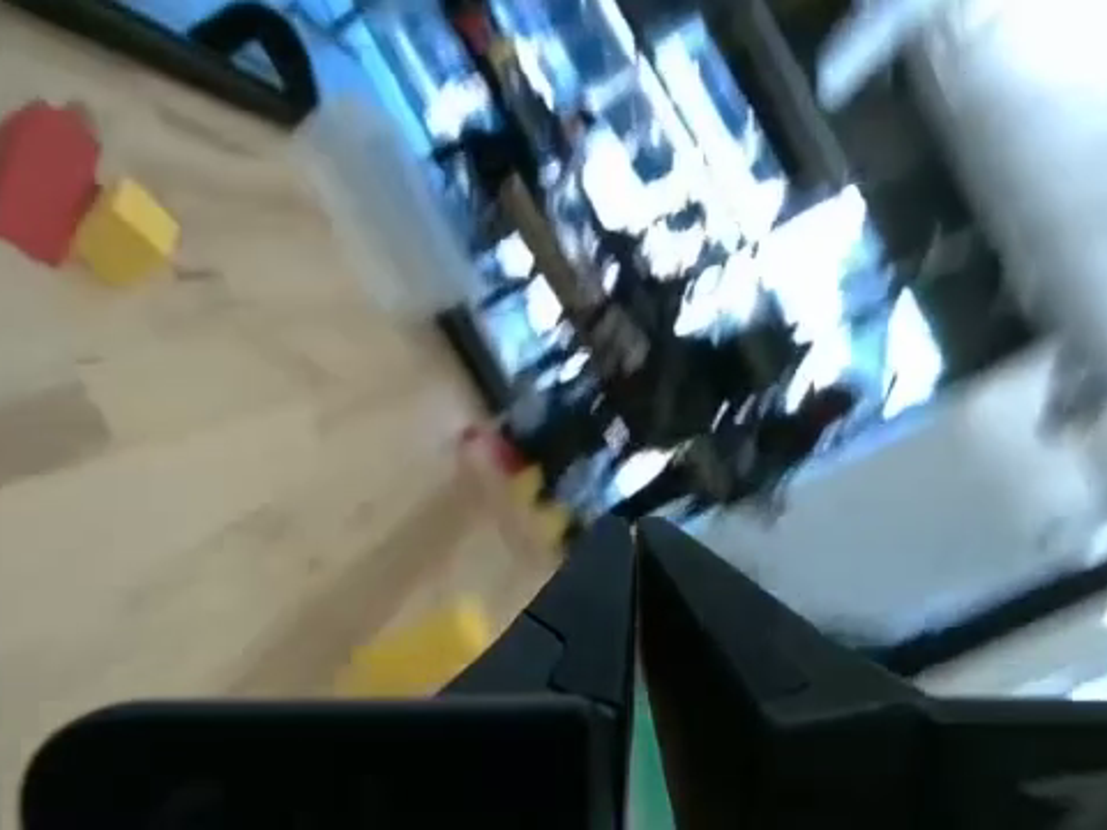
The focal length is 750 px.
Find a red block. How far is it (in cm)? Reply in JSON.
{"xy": [44, 148], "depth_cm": 29.8}
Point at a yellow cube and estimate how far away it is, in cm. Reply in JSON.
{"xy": [127, 234], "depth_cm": 31.4}
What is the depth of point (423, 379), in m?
0.622
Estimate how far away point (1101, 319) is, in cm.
327.2
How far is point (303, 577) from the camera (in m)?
0.351
